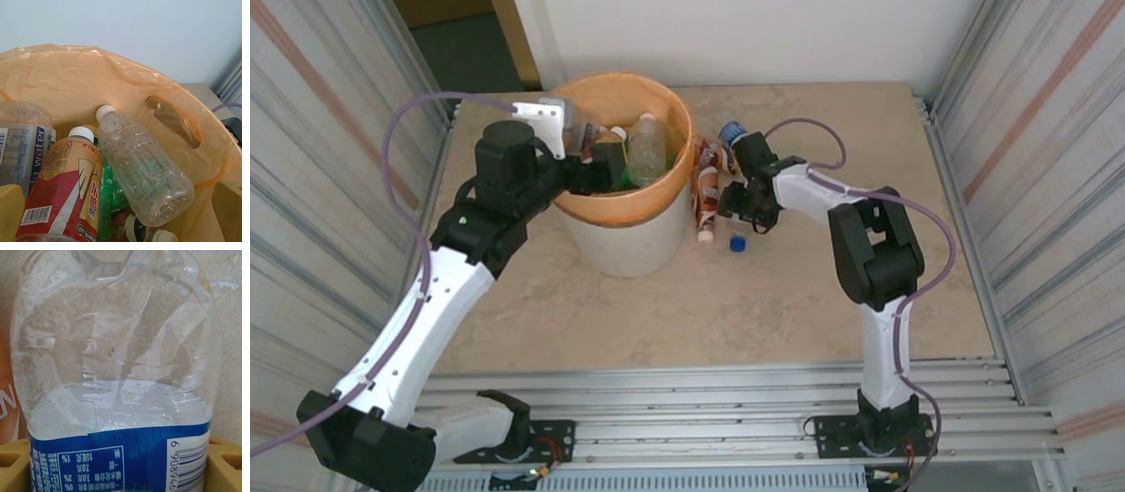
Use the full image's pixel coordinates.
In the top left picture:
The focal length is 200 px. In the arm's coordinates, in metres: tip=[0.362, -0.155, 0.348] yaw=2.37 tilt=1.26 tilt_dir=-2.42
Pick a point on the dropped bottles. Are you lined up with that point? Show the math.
Dropped bottles: at (144, 172)
Going straight down, the gripper lands at: (91, 234)
Offset right in the picture ~ 0.044 m
Offset up in the picture ~ 0.052 m
Picture right, in the arm's axes = (cos(yaw), sin(yaw)) = (cos(2.37), sin(2.37)) = (-0.717, 0.697)
Picture up, in the arm's axes = (-sin(yaw), cos(yaw)) = (-0.697, -0.717)
Move = offset right * picture right + offset up * picture up = 0.044 * (-0.717, 0.697) + 0.052 * (-0.697, -0.717) = (-0.068, -0.007) m
Target = tip + move = (0.362, -0.155) + (-0.068, -0.007) = (0.294, -0.162) m
Distance to move = sqrt((-0.068)**2 + (-0.007)**2) = 0.068 m
Lined up (within 0.02 m)? 0.068 >= 0.02, so no
